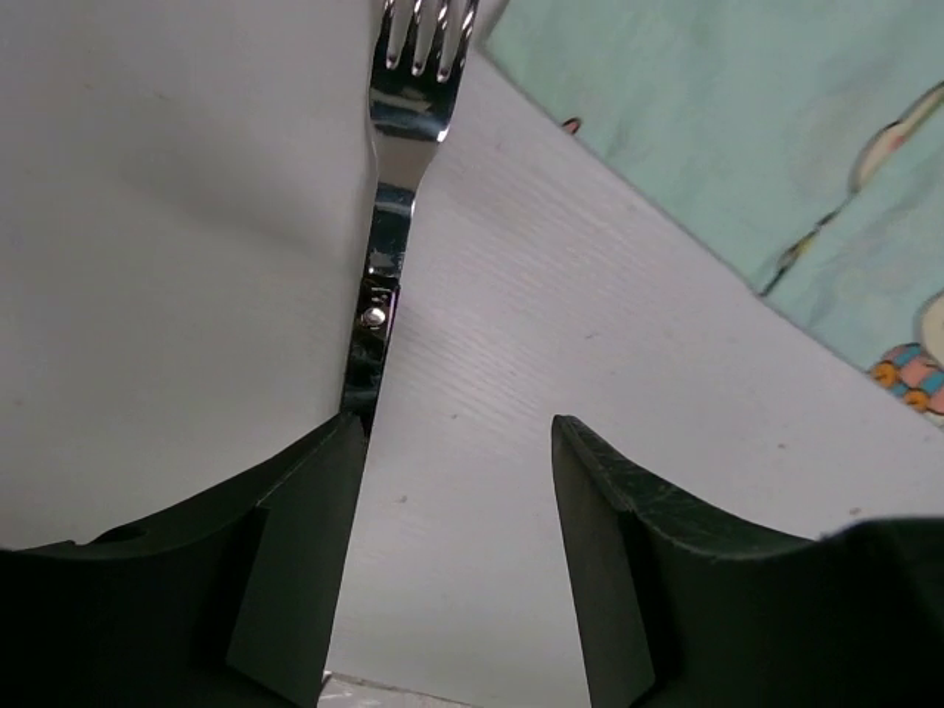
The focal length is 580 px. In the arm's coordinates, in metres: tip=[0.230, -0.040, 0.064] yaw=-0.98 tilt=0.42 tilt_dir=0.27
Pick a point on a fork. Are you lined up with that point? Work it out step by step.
Fork: at (387, 221)
Going straight down, the gripper lands at: (435, 334)
Error right in the image ≈ -0.014 m
Error up in the image ≈ 0.041 m
Image right, in the arm's axes = (cos(yaw), sin(yaw)) = (cos(-0.98), sin(-0.98)) = (0.557, -0.830)
Image up, in the arm's axes = (-sin(yaw), cos(yaw)) = (0.830, 0.557)
Move = error right * image right + error up * image up = -0.014 * (0.557, -0.830) + 0.041 * (0.830, 0.557) = (0.026, 0.034) m
Goal = tip + move = (0.230, -0.040) + (0.026, 0.034) = (0.256, -0.006) m
Length of the move = sqrt(0.026^2 + 0.034^2) = 0.043 m
Lined up (within 0.02 m)? 0.043 >= 0.02, so no
